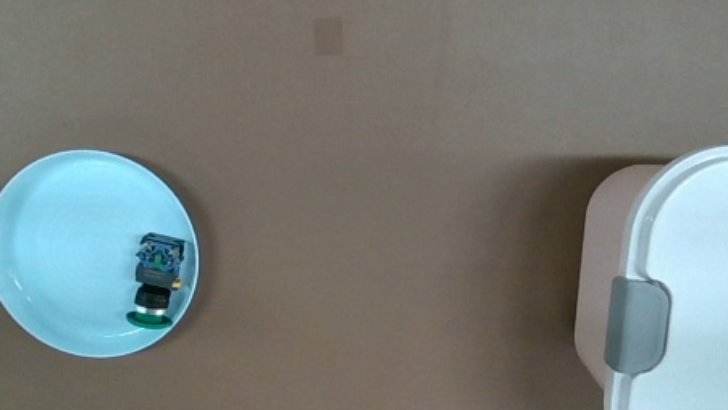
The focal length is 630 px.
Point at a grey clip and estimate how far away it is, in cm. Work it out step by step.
Position in the image: (636, 323)
Opposite edges: (631, 377), (643, 279)
Apparent size = sqrt((643 - 631)^2 + (377 - 279)^2) = 99 px
True size: about 6.7 cm
Depth = focal length * true size / apparent size = 630 * 6.7 / 99 = 42.6 cm
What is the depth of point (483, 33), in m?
0.52
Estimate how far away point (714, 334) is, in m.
0.42
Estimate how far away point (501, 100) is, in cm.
53.0
